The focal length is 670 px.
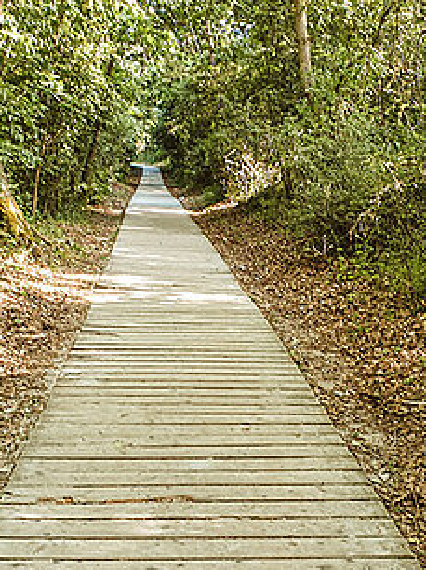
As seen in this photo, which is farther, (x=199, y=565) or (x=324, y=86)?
(x=324, y=86)

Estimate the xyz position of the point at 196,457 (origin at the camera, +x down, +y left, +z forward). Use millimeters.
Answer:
(1076, 103, 4181)

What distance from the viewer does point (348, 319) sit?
7292mm

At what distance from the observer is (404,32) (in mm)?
9461

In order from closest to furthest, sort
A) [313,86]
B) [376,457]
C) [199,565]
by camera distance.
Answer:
[199,565], [376,457], [313,86]

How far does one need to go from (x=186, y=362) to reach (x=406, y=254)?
11.9 feet

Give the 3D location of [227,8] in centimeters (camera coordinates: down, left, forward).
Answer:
(-647, -36, 1581)

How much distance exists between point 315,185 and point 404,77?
6.61ft

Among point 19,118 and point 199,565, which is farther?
point 19,118

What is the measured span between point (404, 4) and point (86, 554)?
7.87m

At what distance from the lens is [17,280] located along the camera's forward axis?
832 centimetres

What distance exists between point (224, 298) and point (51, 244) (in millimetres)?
3607

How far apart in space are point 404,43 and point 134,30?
17.6ft

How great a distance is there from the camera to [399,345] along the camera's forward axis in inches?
245

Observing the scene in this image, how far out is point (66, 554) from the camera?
3168 millimetres

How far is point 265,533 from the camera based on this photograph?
3.37 metres

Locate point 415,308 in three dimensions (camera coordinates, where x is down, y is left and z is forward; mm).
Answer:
(243, -2120, 6935)

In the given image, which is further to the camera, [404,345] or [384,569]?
[404,345]

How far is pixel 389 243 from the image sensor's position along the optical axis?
28.8 feet

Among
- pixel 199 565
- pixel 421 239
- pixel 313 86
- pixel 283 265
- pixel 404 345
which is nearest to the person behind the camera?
pixel 199 565

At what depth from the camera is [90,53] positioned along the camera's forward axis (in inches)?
472

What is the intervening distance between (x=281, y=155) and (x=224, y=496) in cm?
1002

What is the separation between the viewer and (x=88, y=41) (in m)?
12.0
